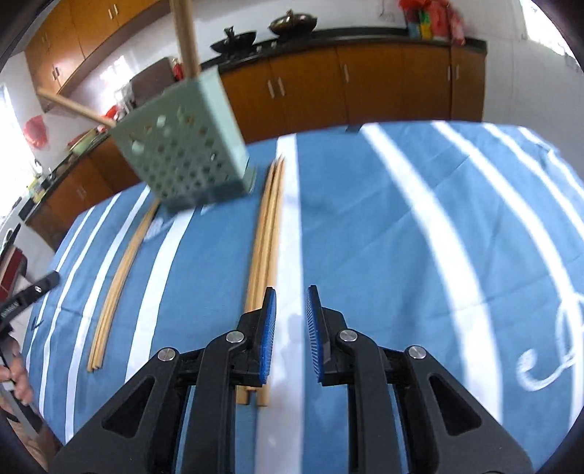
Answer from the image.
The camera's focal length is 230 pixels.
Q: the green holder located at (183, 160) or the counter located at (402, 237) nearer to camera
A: counter
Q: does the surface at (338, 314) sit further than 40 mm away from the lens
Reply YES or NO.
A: YES
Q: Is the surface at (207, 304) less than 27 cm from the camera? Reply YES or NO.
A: YES
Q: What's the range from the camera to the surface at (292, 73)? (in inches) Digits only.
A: 39.7
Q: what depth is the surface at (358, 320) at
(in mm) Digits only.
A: 134
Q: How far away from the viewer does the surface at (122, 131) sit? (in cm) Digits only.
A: 16.9
